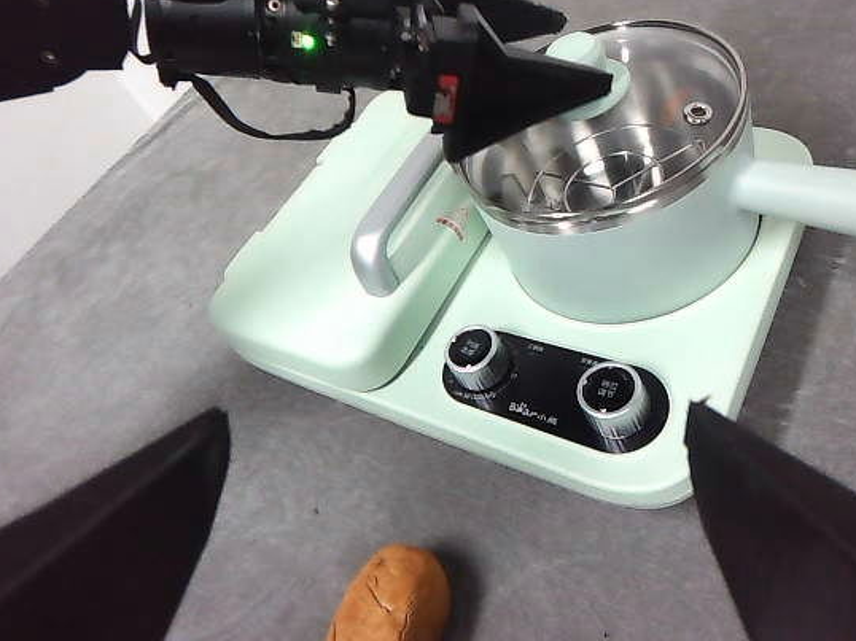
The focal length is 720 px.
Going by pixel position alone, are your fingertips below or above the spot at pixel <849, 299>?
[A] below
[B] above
A
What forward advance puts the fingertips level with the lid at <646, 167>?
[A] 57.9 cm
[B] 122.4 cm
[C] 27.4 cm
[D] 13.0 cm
C
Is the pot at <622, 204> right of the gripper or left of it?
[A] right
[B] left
A
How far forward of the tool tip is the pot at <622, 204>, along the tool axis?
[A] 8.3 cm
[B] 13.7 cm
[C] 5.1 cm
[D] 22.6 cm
D
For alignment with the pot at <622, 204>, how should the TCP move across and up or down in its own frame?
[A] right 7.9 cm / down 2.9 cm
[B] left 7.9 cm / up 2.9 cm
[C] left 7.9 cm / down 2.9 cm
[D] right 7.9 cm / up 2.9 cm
A
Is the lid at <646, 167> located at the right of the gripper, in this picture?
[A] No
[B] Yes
B
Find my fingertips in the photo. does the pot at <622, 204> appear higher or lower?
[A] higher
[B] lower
A
